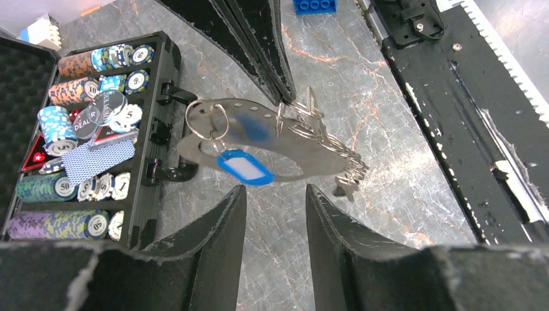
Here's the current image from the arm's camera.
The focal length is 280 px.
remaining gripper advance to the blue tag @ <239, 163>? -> About 0.8 inches.
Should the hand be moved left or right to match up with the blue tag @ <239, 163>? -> Left.
